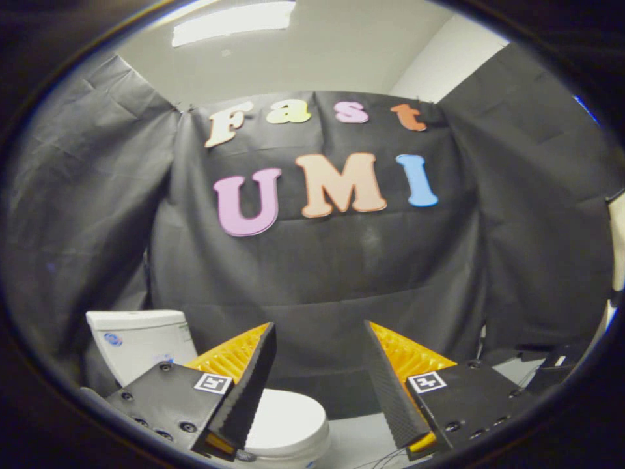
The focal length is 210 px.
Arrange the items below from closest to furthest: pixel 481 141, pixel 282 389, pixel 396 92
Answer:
1. pixel 282 389
2. pixel 481 141
3. pixel 396 92

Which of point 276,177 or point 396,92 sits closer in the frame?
point 276,177

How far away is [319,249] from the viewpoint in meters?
0.77

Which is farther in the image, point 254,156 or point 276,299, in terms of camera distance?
point 254,156

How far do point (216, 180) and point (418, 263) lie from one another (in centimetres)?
95.1

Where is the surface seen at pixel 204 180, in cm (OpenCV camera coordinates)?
(-50.6, -29.3, 87.3)

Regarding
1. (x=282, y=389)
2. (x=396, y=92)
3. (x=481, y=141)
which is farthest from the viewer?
(x=396, y=92)

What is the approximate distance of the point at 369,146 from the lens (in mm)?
857

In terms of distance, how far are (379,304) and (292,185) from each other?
62.2cm

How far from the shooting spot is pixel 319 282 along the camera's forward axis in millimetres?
745

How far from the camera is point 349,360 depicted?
2.165ft

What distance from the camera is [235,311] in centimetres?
71.4

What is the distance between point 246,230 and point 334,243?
0.34 metres

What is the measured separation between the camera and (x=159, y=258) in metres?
0.74

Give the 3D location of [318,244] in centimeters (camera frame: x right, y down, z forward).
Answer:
(2.0, 4.2, 76.9)

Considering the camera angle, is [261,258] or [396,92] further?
[396,92]

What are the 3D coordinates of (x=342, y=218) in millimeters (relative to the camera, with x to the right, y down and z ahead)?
(112, -69, 786)

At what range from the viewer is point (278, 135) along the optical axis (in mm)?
868

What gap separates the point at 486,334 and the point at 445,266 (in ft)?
1.55

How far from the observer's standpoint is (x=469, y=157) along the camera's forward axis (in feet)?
2.77

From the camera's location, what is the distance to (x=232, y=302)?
0.72 meters

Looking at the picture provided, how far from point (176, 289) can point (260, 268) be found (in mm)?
388

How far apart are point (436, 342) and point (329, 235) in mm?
691
